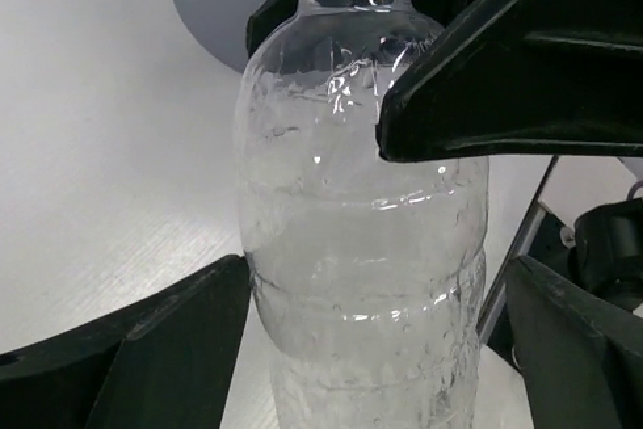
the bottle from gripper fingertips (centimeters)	3.5
